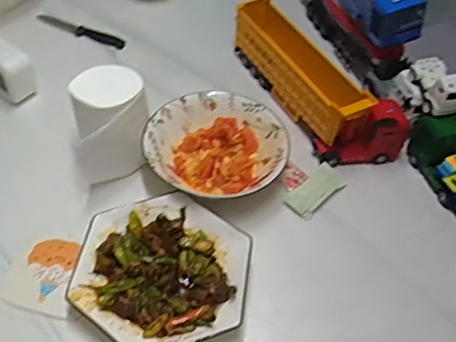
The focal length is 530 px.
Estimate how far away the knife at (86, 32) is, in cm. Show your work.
Edge pixels: (37, 16), (125, 45)
Physical size parallel to the image plane ≈ 16.5 cm
Apparent size = sqrt((125 - 37)^2 + (45 - 16)^2) = 93 px
Depth = focal length * physical size / apparent size = 530 * 16.5 / 93 = 94.0 cm
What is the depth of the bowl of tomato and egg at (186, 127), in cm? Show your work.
Edge pixels: (142, 144), (290, 144)
Physical size parallel to the image plane ≈ 20.6 cm
Apparent size = 290 - 142 = 148 px
Depth = focal length * physical size / apparent size = 530 * 20.6 / 148 = 73.8 cm
